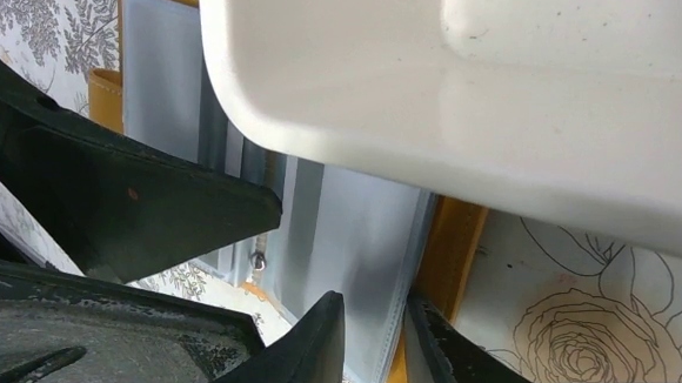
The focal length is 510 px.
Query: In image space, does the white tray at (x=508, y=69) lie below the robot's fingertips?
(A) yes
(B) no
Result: B
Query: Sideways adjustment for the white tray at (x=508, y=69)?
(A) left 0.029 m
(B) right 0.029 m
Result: B
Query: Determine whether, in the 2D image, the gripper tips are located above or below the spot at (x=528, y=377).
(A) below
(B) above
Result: B
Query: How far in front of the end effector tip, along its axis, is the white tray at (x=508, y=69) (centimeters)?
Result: 1.5 cm
